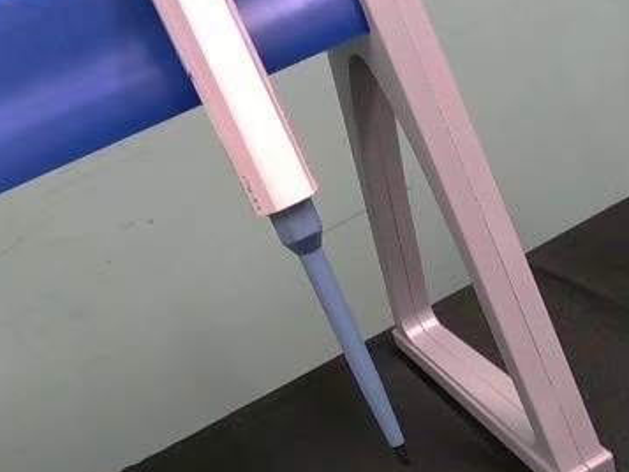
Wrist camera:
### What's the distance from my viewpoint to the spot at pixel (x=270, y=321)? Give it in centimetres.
The camera is 71.5 centimetres from the spot at pixel (x=270, y=321).

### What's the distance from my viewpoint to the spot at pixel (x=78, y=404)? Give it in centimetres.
The camera is 67.2 centimetres from the spot at pixel (x=78, y=404).

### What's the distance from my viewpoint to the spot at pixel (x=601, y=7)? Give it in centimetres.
The camera is 78.1 centimetres from the spot at pixel (x=601, y=7).

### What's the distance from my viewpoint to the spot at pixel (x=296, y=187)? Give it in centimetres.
The camera is 22.8 centimetres from the spot at pixel (x=296, y=187).

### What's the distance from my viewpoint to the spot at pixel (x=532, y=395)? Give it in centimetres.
The camera is 26.7 centimetres from the spot at pixel (x=532, y=395).

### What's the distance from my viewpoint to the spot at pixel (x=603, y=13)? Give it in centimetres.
The camera is 78.4 centimetres from the spot at pixel (x=603, y=13).

